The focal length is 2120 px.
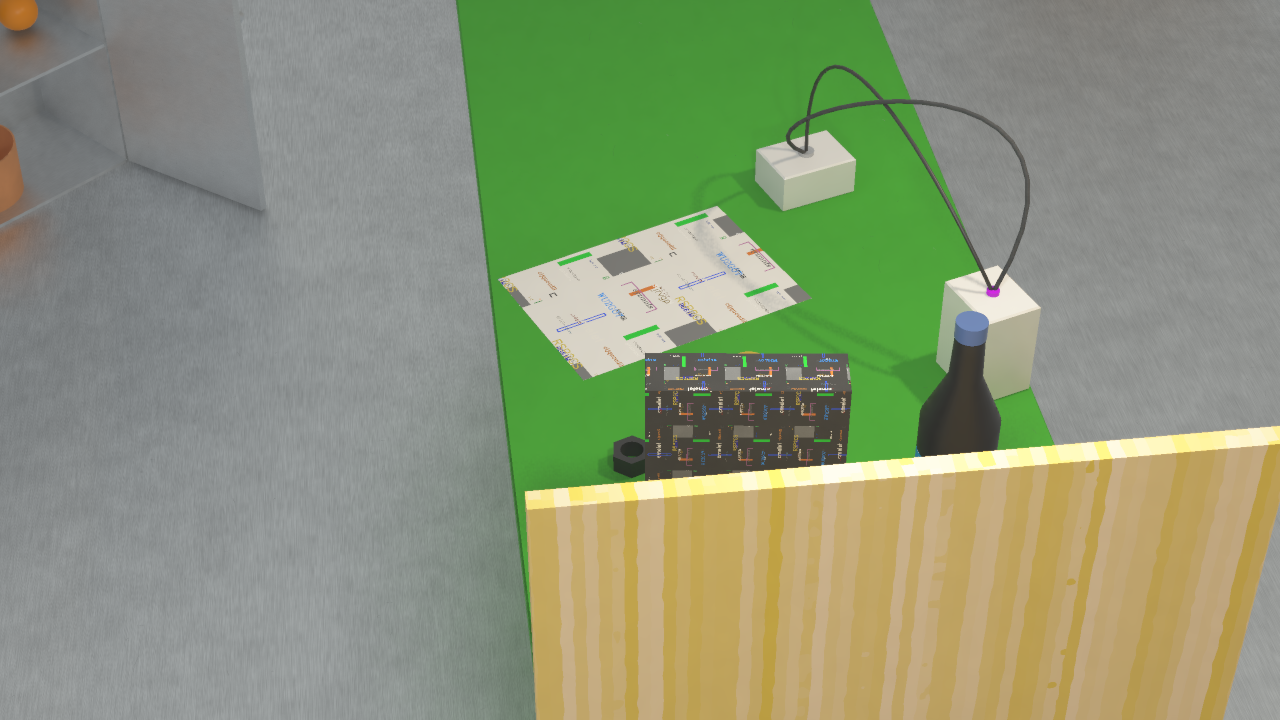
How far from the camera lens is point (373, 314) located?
3441 millimetres

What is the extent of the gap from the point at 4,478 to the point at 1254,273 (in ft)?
6.65

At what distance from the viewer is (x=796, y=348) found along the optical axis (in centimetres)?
235.5

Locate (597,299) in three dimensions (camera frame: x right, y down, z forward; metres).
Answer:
(-0.049, -0.069, 2.424)

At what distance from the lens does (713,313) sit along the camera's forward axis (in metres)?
2.40

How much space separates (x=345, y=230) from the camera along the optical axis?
3.62 m

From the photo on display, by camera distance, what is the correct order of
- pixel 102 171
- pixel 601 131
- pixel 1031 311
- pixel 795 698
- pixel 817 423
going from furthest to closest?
pixel 102 171
pixel 601 131
pixel 1031 311
pixel 817 423
pixel 795 698

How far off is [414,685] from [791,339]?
2.619 ft

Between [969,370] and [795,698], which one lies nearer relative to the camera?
[795,698]

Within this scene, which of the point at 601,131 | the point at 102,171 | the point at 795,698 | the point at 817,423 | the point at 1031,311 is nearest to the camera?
the point at 795,698

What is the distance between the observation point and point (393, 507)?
3.09 m

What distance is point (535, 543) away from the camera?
1.59 meters

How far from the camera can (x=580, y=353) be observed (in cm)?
234.9

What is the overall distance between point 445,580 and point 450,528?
10.5 cm

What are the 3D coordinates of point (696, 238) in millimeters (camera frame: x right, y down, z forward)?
(67, -144, 2515)

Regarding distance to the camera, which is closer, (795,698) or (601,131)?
(795,698)

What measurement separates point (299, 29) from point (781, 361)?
2462 millimetres

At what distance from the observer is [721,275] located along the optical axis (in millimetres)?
2459

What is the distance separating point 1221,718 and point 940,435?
1.156ft

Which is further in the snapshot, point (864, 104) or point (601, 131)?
point (601, 131)

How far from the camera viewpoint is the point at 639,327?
238.4cm

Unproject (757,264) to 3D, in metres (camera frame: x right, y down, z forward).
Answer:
(0.137, -0.112, 2.475)

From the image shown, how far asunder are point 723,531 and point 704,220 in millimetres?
979
